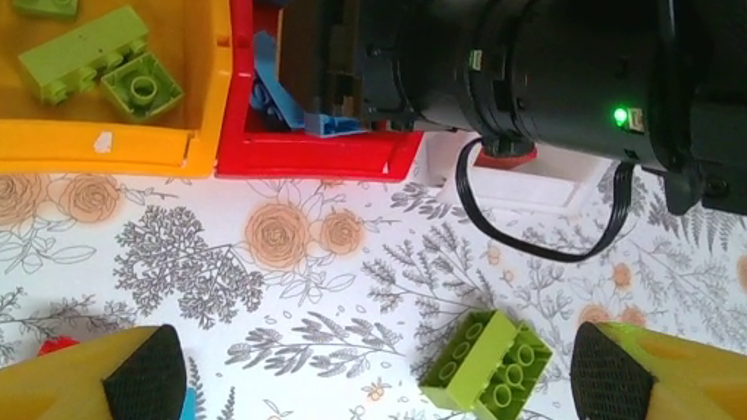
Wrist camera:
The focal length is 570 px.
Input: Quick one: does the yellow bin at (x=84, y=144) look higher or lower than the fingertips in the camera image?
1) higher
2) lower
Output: 1
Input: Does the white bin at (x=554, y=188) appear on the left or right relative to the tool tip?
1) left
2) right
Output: 2
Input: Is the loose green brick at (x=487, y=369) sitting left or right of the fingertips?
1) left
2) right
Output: 2
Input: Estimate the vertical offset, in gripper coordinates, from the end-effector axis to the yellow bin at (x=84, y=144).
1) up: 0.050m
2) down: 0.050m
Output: 2
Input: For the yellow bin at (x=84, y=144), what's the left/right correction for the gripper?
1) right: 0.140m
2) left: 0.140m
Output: 2
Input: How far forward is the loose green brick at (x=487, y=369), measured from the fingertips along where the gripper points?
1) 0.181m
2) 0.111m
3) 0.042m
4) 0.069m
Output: 1
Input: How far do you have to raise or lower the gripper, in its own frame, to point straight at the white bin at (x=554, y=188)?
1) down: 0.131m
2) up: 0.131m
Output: 1
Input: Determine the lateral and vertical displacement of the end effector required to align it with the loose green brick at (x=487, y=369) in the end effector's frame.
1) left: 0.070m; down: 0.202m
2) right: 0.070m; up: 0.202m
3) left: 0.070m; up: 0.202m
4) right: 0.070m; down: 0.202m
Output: 4
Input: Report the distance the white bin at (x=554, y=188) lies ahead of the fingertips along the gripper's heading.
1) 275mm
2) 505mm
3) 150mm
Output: 1
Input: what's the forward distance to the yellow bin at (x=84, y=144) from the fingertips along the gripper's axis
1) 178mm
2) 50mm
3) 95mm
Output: 1
